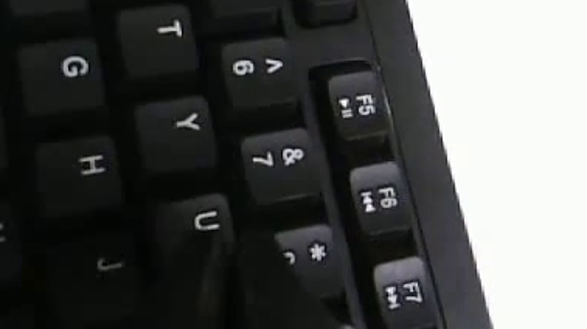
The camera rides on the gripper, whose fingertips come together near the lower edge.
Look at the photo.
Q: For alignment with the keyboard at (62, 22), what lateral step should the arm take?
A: 3.1 centimeters left
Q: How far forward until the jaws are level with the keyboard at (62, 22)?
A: ~4.1 centimeters
